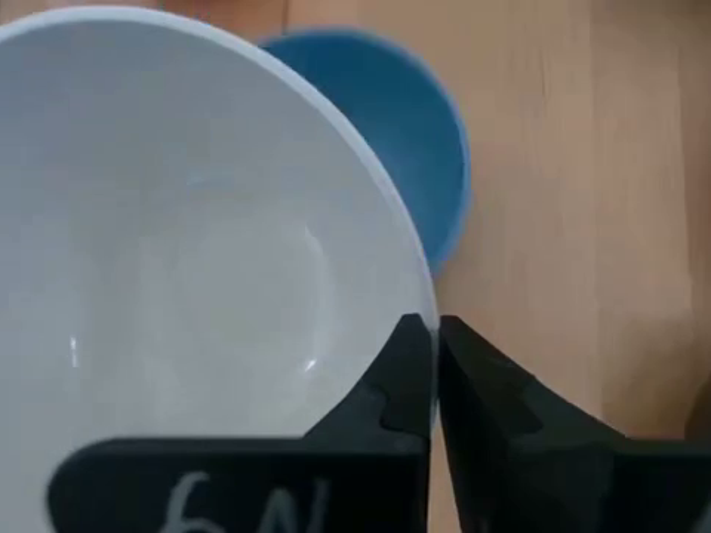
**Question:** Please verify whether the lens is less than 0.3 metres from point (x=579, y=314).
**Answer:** yes

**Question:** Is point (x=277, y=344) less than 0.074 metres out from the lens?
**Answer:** no

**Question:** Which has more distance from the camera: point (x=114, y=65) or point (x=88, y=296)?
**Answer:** point (x=88, y=296)

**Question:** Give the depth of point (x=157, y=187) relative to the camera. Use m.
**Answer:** 0.136 metres

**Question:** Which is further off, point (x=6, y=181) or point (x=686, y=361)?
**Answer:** point (x=686, y=361)

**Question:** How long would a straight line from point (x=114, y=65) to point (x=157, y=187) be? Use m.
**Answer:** 0.037 metres

